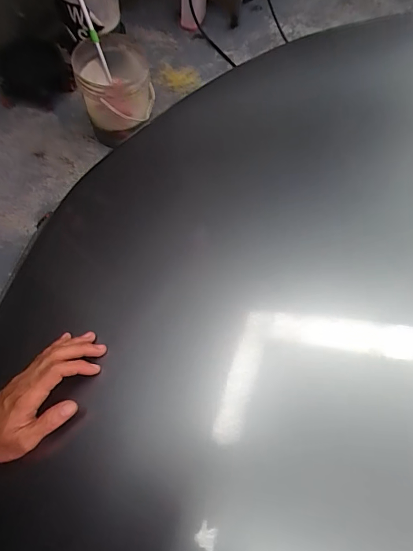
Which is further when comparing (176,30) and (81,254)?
(176,30)

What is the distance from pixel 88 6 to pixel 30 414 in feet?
6.298

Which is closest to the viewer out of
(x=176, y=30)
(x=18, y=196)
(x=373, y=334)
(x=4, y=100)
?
(x=373, y=334)

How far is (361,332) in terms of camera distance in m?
1.559

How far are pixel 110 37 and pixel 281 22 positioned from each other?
118.0 centimetres

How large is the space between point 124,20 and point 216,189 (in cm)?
173.0

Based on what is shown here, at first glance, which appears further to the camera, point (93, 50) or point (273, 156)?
point (93, 50)

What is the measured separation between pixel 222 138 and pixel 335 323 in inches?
36.62

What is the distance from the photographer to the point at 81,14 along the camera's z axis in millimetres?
1717

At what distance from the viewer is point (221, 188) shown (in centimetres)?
120.0

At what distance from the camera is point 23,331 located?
5.013 ft

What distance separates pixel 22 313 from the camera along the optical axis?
155.3 cm

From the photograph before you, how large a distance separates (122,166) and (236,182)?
46.4 cm

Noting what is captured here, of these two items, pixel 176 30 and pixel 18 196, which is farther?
pixel 176 30

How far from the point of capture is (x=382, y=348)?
156.2 cm

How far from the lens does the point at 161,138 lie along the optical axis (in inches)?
46.47

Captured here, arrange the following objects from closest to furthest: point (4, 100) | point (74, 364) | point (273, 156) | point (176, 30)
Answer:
1. point (74, 364)
2. point (273, 156)
3. point (4, 100)
4. point (176, 30)

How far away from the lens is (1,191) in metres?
1.767

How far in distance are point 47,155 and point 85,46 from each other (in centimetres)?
51.8

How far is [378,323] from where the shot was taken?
60.11 inches

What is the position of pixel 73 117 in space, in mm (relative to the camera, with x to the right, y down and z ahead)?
(-650, -774, 1903)

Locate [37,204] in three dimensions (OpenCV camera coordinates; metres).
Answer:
(-0.752, -0.316, 1.734)

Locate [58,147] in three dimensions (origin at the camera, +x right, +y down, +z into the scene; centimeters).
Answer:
(-71.2, -61.7, 187.2)
